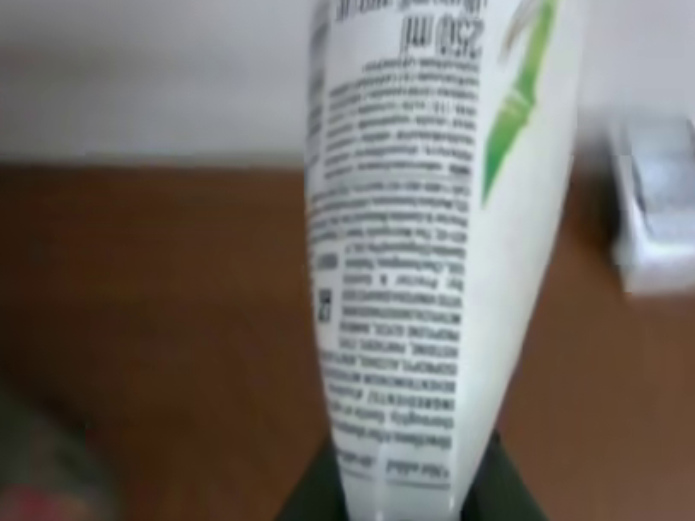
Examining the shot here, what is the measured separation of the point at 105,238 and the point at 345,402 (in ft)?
1.77

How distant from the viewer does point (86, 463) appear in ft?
1.36

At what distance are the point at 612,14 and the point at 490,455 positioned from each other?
45.1 cm

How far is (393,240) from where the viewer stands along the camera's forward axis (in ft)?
0.21

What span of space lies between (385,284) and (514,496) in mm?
31

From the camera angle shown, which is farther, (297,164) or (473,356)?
(297,164)

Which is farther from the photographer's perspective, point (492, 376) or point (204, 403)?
point (204, 403)

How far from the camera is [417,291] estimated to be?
62mm

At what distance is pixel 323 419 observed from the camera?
18.27 inches

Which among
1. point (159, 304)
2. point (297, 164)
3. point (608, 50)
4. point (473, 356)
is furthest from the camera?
point (297, 164)

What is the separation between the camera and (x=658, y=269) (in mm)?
487

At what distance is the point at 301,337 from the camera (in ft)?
1.63

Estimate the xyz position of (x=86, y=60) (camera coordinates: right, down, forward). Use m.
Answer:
(-0.214, -0.165, 0.481)

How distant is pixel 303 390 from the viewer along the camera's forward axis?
475 mm

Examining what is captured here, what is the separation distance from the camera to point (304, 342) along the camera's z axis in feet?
1.62

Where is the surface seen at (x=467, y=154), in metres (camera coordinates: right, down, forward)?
(0.014, -0.012, 0.062)

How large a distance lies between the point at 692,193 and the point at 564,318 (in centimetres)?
16.0

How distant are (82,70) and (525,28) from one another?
50.8 cm

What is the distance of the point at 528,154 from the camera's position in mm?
65

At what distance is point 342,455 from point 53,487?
1.181 ft

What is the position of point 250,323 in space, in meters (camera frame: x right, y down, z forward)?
(-0.084, 0.055, 0.505)

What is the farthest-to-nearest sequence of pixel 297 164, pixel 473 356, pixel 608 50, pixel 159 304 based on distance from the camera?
pixel 297 164 → pixel 159 304 → pixel 608 50 → pixel 473 356

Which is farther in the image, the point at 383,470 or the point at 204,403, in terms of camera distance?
the point at 204,403
